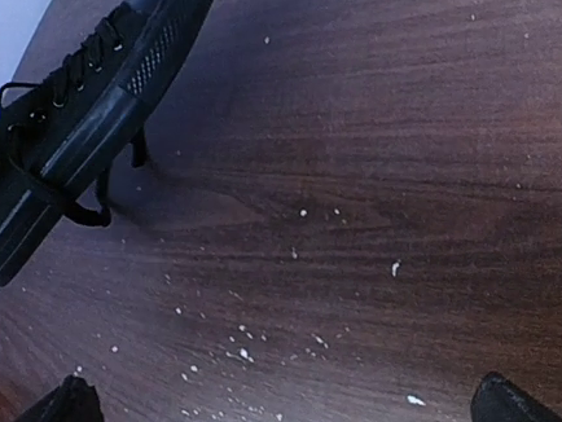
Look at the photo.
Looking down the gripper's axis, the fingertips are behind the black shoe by 145 mm.
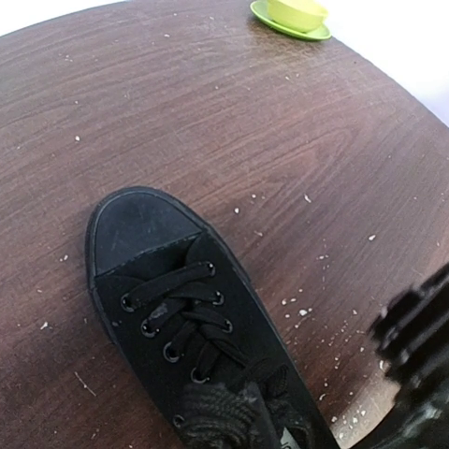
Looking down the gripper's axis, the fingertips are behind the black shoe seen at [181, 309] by 57 mm.
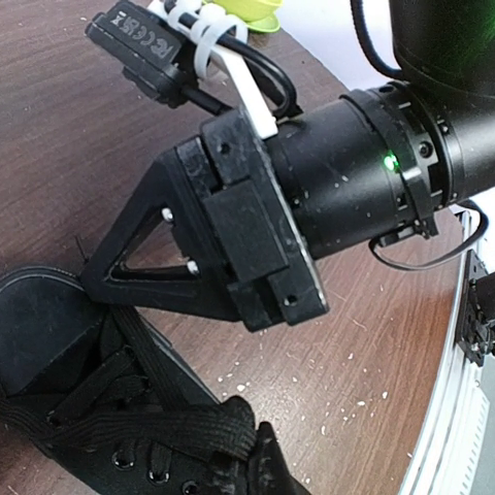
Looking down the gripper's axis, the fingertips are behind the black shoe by 39 mm.
